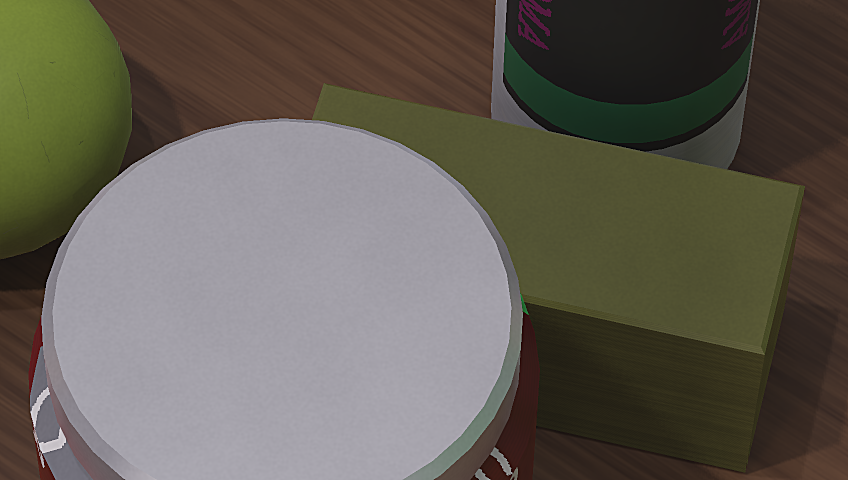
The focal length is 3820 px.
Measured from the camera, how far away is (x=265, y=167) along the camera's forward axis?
2.147 ft

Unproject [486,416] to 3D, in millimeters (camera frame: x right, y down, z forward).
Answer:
(10, 29, 629)

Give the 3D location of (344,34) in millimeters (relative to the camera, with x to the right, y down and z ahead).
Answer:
(-17, -44, 825)

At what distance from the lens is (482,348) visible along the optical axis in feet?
2.083

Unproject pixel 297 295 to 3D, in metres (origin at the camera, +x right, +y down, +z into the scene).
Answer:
(-0.021, 0.009, 0.640)

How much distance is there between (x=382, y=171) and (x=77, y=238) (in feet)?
0.175

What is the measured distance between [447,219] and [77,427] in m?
0.073

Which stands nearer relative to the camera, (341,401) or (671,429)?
(341,401)

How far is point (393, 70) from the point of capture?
82.0 cm

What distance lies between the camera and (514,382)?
0.639 m

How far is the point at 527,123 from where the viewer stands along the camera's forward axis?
780mm

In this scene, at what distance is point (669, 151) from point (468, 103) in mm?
58

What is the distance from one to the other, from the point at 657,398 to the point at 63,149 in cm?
12.7

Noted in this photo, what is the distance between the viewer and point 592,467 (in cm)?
76.7

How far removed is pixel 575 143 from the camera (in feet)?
2.469

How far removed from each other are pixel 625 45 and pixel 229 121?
0.107m

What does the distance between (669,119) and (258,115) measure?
0.097 meters

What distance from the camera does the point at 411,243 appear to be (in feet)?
2.120

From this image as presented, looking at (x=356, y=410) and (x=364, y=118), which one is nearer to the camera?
(x=356, y=410)

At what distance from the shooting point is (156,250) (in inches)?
25.38

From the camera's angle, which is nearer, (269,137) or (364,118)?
(269,137)
